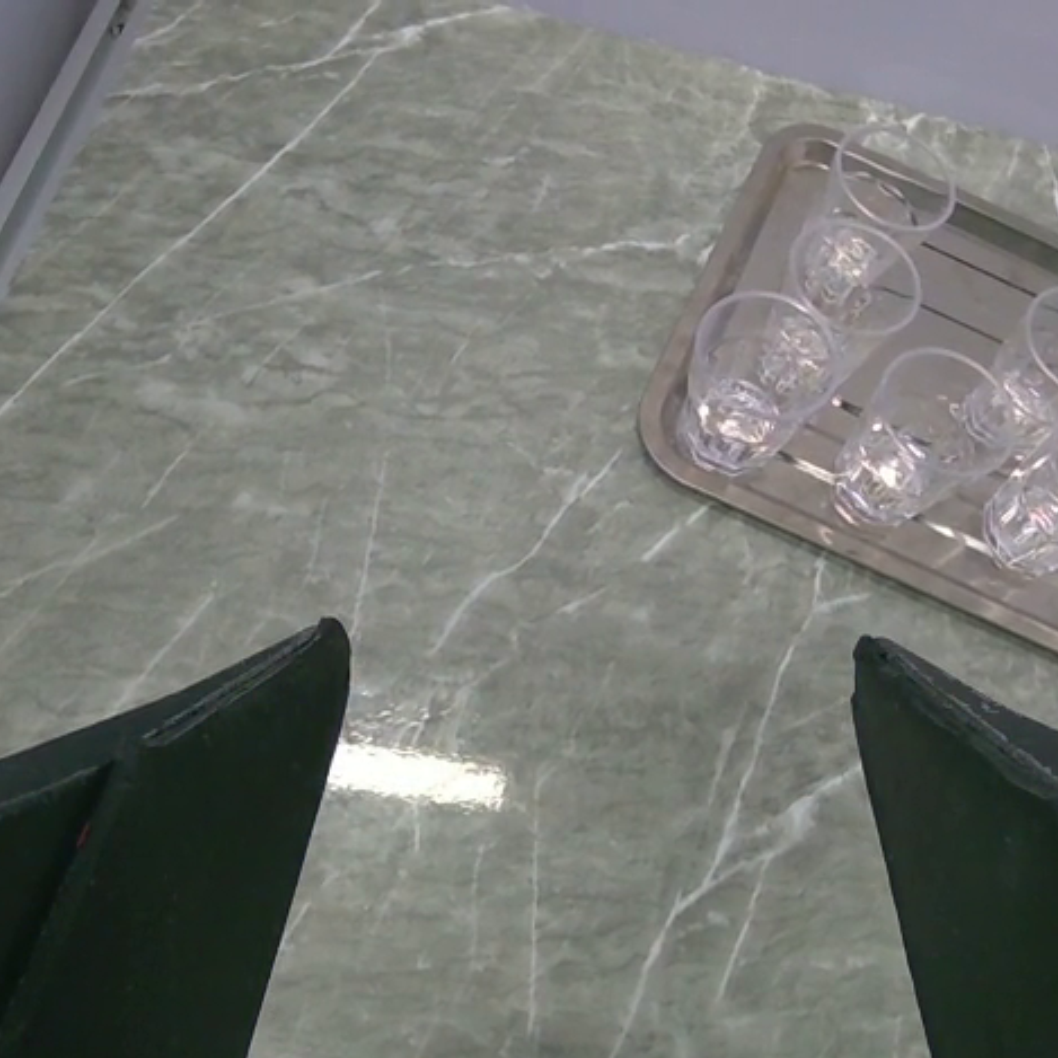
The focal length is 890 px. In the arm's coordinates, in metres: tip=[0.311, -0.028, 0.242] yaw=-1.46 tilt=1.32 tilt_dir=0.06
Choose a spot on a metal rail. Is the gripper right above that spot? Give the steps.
Metal rail: pixel (16, 215)
Going straight down, the gripper lands at: (507, 823)
Error right in the image: about -0.256 m
Error up in the image: about 0.273 m
Image right, in the arm's axes = (cos(yaw), sin(yaw)) = (cos(-1.46), sin(-1.46)) = (0.111, -0.994)
Image up, in the arm's axes = (-sin(yaw), cos(yaw)) = (0.994, 0.111)
Move = error right * image right + error up * image up = -0.256 * (0.111, -0.994) + 0.273 * (0.994, 0.111) = (0.243, 0.285) m
Target = tip + move = (0.311, -0.028) + (0.243, 0.285) = (0.554, 0.257) m
Distance to move = sqrt(0.243^2 + 0.285^2) = 0.375 m
Lined up (within 0.02 m)? 0.375 >= 0.02, so no
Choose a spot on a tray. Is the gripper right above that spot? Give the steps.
Tray: pixel (662, 429)
Going straight down, the gripper lands at: (507, 823)
Error right in the image: about 0.061 m
Error up in the image: about 0.182 m
Image right, in the arm's axes = (cos(yaw), sin(yaw)) = (cos(-1.46), sin(-1.46)) = (0.111, -0.994)
Image up, in the arm's axes = (-sin(yaw), cos(yaw)) = (0.994, 0.111)
Move = error right * image right + error up * image up = 0.061 * (0.111, -0.994) + 0.182 * (0.994, 0.111) = (0.188, -0.040) m
Target = tip + move = (0.311, -0.028) + (0.188, -0.040) = (0.499, -0.068) m
Distance to move = sqrt(0.188^2 + (-0.040)^2) = 0.192 m
Lined up (within 0.02 m)? 0.192 >= 0.02, so no
